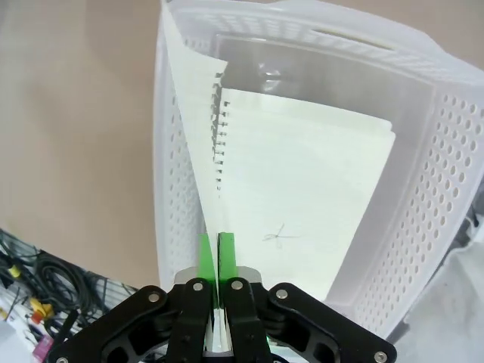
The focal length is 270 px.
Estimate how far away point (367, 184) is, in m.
0.22
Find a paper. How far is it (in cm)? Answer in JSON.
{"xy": [299, 177], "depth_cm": 23.1}
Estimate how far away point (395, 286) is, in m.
0.21
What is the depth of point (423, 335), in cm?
113.0
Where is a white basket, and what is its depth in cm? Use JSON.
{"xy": [331, 54], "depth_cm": 18.2}
